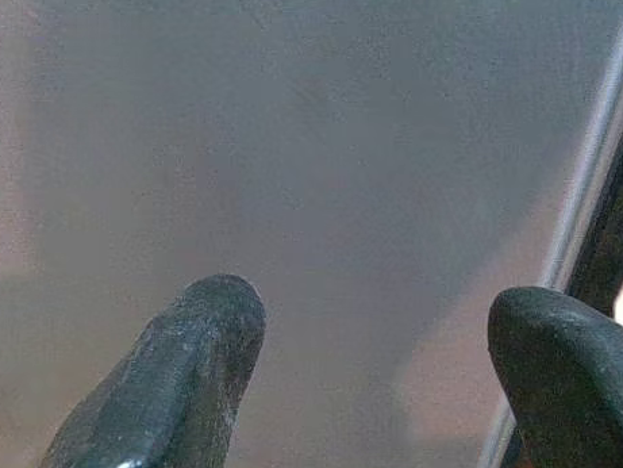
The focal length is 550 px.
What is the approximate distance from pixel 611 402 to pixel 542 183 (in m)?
0.11

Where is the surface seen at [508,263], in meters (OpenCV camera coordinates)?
(0.064, 0.009, 0.176)

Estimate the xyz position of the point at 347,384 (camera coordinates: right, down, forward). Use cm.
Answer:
(1.4, 5.7, 20.5)

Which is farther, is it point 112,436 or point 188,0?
point 188,0

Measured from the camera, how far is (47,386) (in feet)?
0.73

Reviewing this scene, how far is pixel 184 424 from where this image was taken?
61 millimetres

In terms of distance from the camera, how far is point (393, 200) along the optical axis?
16.7cm

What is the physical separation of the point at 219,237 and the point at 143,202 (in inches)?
1.01

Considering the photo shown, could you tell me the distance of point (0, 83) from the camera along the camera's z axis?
0.16 m

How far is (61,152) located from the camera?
0.554 feet

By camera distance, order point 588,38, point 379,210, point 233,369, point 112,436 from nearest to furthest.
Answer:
point 112,436 < point 233,369 < point 588,38 < point 379,210

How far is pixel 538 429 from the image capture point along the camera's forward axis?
0.08 m

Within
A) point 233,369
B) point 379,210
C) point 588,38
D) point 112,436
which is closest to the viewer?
point 112,436

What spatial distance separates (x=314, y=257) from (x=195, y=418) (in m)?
0.12

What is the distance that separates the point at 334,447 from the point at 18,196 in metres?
0.15

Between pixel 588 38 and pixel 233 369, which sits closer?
pixel 233 369

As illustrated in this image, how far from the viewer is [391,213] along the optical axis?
0.17 m

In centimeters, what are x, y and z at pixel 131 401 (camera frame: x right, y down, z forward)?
(-2.0, 1.9, 6.1)

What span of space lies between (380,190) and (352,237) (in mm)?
18

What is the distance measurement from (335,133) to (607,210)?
0.288 ft

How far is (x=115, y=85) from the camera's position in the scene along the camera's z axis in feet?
0.52

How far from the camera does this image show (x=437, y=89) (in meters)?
0.15
